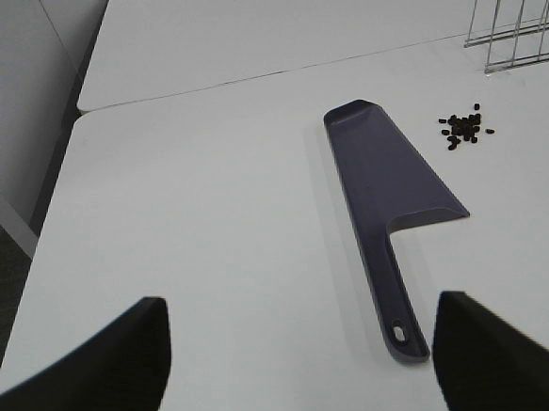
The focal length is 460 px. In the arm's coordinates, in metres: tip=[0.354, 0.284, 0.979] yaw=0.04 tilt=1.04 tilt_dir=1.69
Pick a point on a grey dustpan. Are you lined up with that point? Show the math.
Grey dustpan: pixel (391, 180)
Where the gripper would land if lowered vertically: below the picture
Gap right in the picture ≈ 0.071 m
Gap up in the picture ≈ 0.272 m
Picture right, in the arm's axes = (cos(yaw), sin(yaw)) = (cos(0.04), sin(0.04)) = (0.999, 0.040)
Picture up, in the arm's axes = (-sin(yaw), cos(yaw)) = (-0.040, 0.999)
Move = gap right · picture right + gap up · picture up = 0.071 · (0.999, 0.040) + 0.272 · (-0.040, 0.999) = (0.060, 0.275) m
Target = tip + move = (0.354, 0.284) + (0.060, 0.275) = (0.414, 0.559) m
Length of the move = √(0.060² + 0.275²) = 0.281 m
Lined up (within 0.02 m)? 0.281 ≥ 0.02, so no
